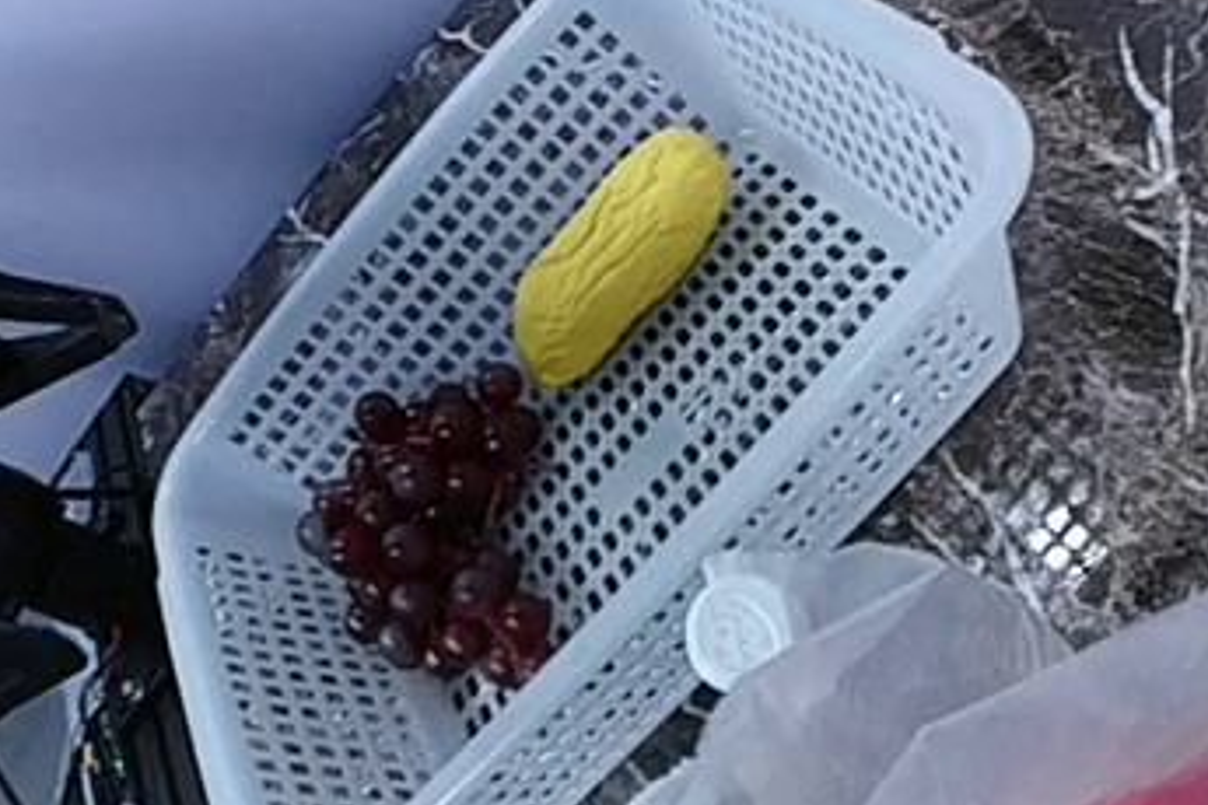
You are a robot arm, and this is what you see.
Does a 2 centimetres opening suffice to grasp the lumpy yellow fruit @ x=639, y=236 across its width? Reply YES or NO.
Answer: NO
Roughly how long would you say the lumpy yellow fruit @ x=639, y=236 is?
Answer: I'd put the lumpy yellow fruit @ x=639, y=236 at 11.5 centimetres.
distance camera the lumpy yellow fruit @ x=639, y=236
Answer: 46.9 centimetres, roughly.
